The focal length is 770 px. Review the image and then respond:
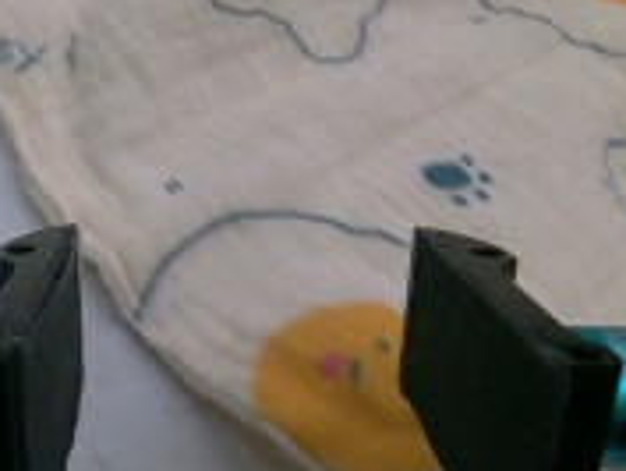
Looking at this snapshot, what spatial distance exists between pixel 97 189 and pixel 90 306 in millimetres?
27

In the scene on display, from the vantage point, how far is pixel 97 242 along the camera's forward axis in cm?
14.3

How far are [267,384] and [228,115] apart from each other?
6.6 cm

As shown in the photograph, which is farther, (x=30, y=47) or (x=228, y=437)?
(x=30, y=47)

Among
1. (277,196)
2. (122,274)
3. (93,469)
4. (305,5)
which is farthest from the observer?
(305,5)

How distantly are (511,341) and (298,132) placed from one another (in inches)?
4.06

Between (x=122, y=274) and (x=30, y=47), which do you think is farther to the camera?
(x=30, y=47)

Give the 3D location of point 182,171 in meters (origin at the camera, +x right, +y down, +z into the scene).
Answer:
(-0.028, -0.013, 0.160)

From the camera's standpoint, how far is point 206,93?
0.175m

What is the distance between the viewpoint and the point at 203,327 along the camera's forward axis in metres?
0.139

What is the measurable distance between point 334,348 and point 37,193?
0.065 m

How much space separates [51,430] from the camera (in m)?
0.078

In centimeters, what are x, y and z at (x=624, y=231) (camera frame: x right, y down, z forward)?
(6.7, -0.1, 18.4)

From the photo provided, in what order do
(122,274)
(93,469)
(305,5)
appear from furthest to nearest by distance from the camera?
(305,5), (122,274), (93,469)

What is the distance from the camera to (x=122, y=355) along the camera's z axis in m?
0.131

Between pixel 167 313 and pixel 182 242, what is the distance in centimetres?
1.6

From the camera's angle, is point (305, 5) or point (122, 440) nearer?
point (122, 440)

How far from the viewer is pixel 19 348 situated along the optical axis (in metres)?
0.067

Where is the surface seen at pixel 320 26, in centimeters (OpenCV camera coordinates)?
(0.1, -5.3, 19.9)

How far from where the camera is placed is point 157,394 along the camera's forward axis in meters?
0.129

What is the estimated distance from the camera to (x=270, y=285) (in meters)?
0.149

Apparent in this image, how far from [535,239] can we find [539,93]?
0.156 feet

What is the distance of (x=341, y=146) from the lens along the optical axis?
177 millimetres
